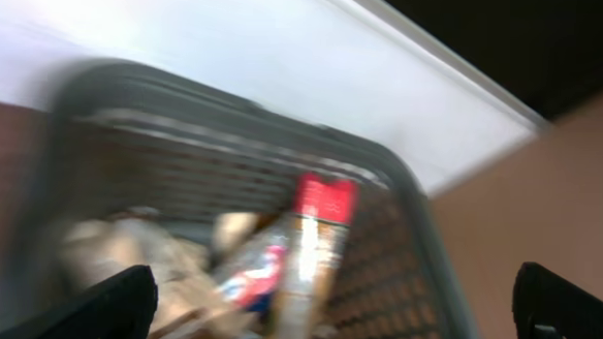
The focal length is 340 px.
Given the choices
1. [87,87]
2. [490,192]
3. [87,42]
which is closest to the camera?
[87,87]

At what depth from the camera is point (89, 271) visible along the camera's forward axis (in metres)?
0.35

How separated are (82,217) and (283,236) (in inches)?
9.54

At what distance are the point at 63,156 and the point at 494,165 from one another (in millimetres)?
950

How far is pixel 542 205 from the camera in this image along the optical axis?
78.3 cm

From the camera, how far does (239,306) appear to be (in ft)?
1.35

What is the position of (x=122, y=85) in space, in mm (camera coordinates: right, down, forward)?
(-147, -69, 279)

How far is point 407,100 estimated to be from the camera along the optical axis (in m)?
0.64

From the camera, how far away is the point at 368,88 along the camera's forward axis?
590mm

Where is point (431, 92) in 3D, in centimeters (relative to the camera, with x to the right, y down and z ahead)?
(25.0, -14.8, 63.4)

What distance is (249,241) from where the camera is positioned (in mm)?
477

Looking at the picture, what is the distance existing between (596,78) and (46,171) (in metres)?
1.00

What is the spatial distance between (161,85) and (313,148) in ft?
0.62

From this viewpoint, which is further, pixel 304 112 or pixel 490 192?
pixel 490 192

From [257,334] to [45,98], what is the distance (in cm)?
35.5

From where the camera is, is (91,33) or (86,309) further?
(91,33)

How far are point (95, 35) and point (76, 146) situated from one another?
8.46 inches

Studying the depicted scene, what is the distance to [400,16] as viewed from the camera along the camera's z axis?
0.52 m

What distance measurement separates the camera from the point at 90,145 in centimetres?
30.2

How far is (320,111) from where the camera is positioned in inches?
24.44

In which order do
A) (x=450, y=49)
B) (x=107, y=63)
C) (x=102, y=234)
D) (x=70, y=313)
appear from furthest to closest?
1. (x=450, y=49)
2. (x=102, y=234)
3. (x=107, y=63)
4. (x=70, y=313)

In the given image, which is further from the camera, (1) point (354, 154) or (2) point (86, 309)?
(1) point (354, 154)

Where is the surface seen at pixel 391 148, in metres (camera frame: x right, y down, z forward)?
(0.213, -0.050, 0.781)
